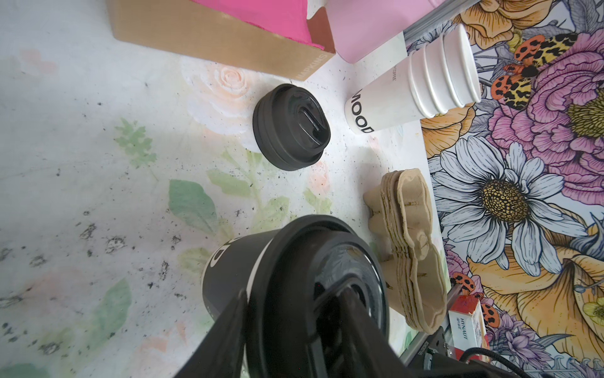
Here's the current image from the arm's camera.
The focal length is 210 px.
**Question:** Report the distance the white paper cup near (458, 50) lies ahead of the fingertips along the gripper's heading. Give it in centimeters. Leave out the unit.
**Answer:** 20.4

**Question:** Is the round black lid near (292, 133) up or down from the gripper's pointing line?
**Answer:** up

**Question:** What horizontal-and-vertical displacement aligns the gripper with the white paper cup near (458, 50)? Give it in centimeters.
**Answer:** right: 17.7 and up: 10.5

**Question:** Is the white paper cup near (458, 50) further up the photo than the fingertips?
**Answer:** yes

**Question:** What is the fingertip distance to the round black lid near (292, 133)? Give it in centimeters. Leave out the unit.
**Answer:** 14.9

